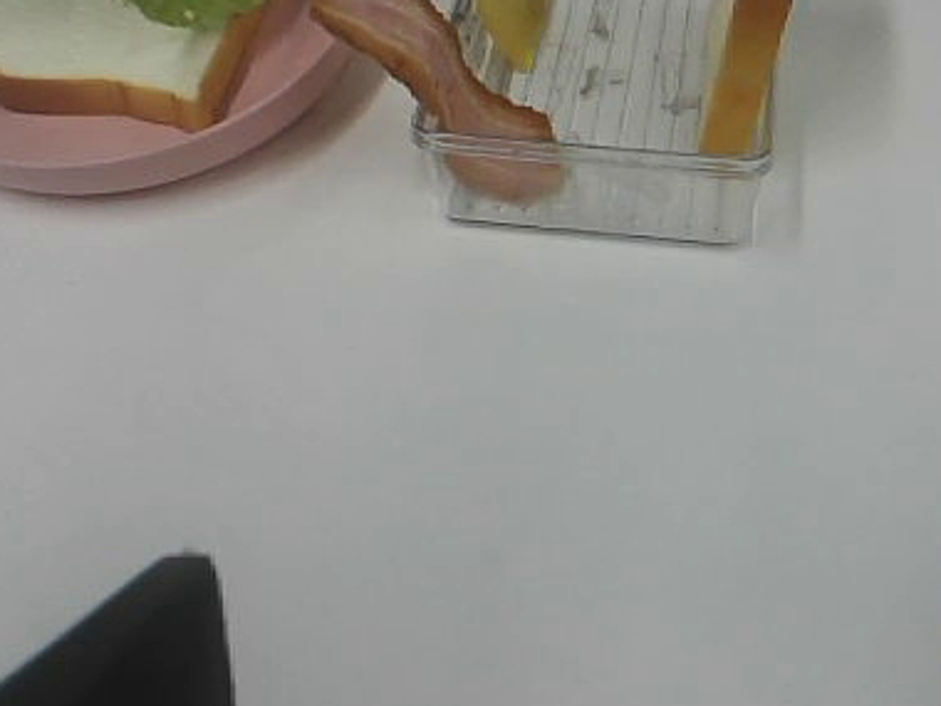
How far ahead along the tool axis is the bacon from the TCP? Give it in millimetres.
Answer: 356 millimetres
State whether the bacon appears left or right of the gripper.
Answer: left
